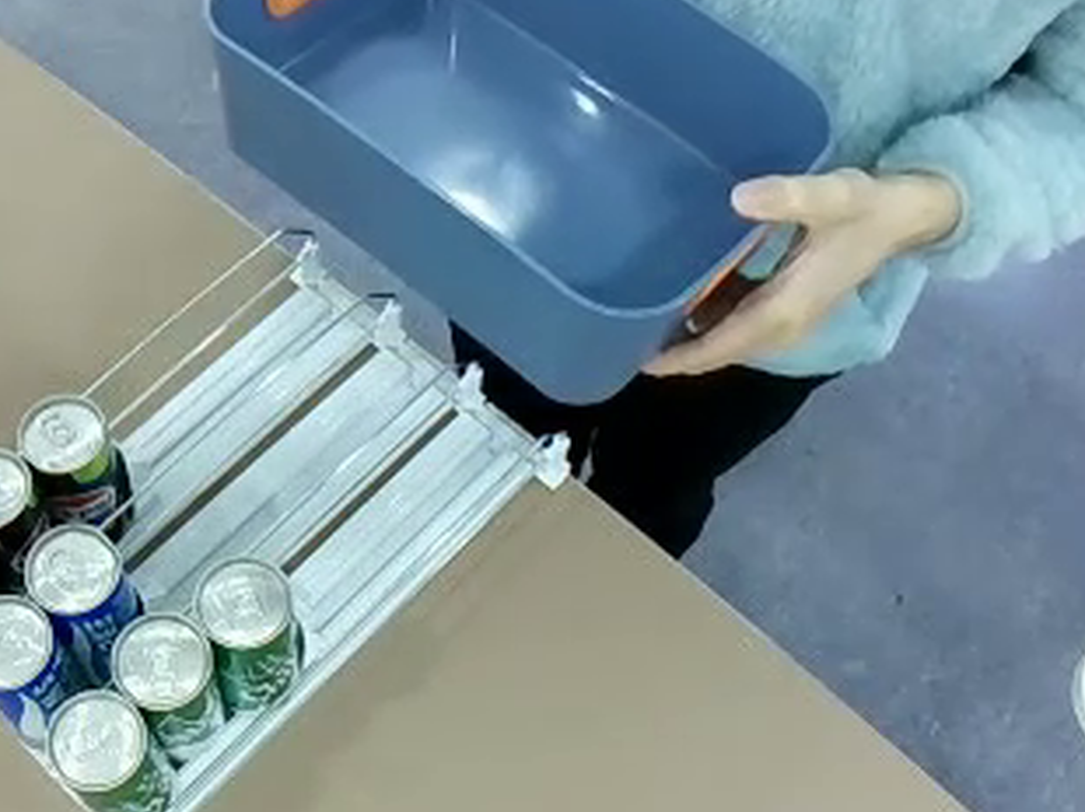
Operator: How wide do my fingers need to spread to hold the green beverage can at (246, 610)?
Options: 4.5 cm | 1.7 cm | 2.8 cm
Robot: 4.5 cm
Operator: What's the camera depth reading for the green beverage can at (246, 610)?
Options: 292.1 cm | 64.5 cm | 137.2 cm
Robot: 64.5 cm
